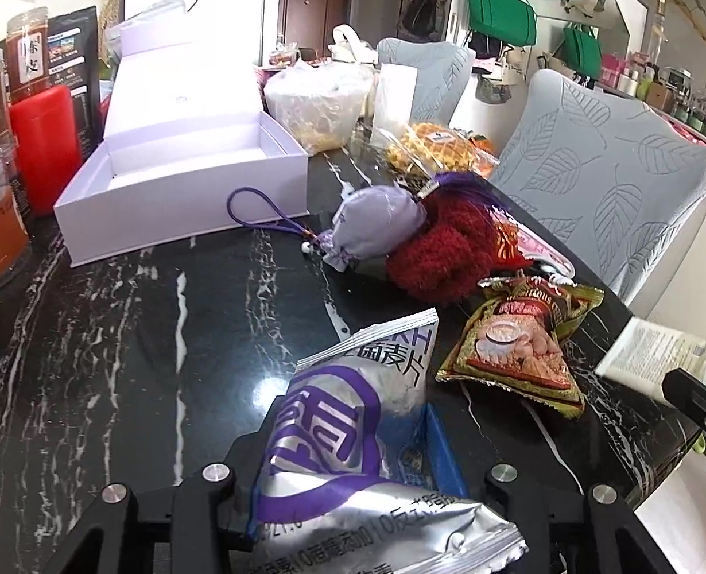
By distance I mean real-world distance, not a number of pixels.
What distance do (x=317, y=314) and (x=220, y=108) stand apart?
35.8cm

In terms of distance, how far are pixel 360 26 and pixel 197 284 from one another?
152.08 inches

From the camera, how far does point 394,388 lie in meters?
0.10

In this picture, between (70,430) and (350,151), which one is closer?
(70,430)

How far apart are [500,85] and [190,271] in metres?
2.26

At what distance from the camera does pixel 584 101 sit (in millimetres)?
516

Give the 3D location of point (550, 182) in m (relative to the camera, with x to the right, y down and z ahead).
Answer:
(0.367, -0.203, 0.568)

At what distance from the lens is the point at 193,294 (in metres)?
0.22

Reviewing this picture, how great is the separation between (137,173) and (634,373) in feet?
1.79

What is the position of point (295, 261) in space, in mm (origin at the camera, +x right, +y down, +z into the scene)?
(-42, -19, 257)

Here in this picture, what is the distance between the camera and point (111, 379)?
16.1 cm

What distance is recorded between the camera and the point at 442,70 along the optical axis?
67.1cm

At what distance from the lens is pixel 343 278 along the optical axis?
0.806ft

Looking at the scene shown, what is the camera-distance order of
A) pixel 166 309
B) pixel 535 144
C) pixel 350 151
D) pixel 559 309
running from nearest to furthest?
pixel 559 309 → pixel 166 309 → pixel 350 151 → pixel 535 144

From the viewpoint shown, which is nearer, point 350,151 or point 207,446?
point 207,446

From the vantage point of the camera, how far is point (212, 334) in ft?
0.64

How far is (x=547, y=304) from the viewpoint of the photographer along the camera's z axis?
0.574ft

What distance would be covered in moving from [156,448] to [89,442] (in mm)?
42

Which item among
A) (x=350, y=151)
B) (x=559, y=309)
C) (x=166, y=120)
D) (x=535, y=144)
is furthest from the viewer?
(x=535, y=144)

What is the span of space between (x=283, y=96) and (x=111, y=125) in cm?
24.0

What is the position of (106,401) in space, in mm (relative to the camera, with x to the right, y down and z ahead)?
(-134, 59, 149)

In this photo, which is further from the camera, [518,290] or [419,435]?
[518,290]

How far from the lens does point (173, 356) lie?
179mm
